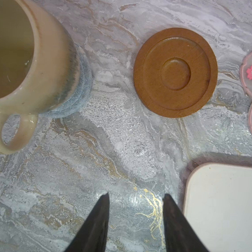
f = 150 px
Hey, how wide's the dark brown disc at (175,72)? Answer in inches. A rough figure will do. 4 in
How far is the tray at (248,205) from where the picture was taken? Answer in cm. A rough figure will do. 21 cm
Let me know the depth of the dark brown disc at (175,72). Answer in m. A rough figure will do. 0.20 m
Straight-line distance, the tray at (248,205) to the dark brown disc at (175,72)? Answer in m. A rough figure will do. 0.20 m
